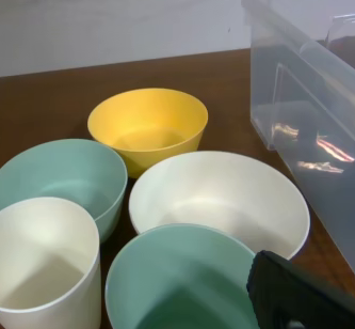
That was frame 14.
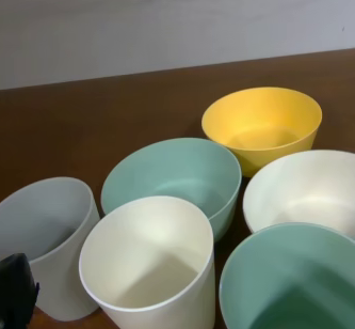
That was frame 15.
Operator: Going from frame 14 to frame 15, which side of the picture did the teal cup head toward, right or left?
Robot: Right.
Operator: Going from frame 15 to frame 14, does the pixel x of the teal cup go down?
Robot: Yes.
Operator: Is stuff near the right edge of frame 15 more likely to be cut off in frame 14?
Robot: No.
